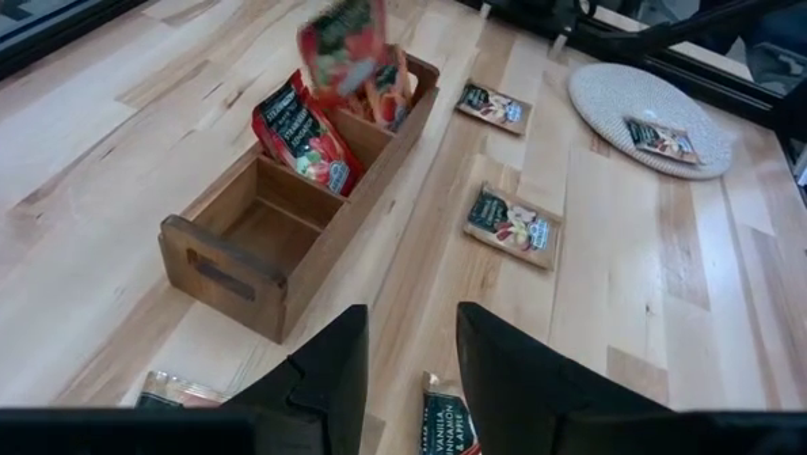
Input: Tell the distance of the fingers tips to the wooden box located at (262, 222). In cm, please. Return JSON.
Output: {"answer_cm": 21}
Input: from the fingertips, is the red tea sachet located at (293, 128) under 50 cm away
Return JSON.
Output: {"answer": true}
